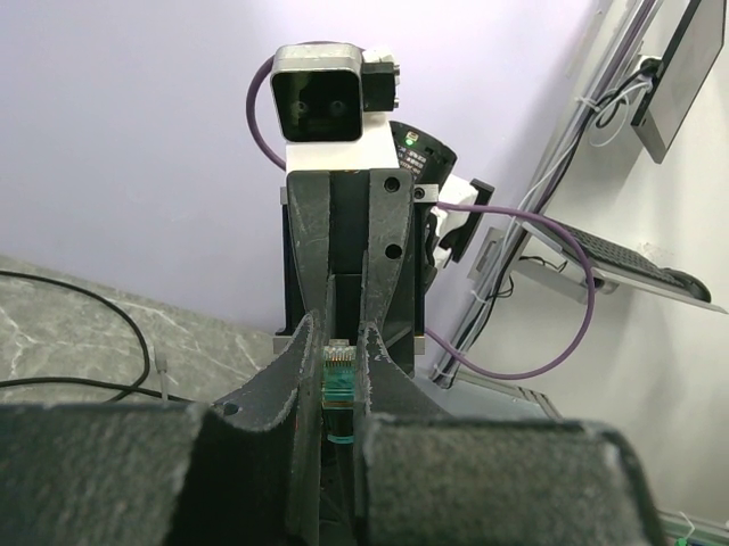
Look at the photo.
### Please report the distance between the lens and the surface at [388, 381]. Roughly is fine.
~0.09 m

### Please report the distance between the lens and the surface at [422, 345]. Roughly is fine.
~0.23 m

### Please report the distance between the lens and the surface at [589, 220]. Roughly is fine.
~0.80 m

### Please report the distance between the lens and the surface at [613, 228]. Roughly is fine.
~0.80 m

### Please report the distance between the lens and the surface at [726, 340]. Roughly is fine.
~0.95 m

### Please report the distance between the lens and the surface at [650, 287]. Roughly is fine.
~0.65 m

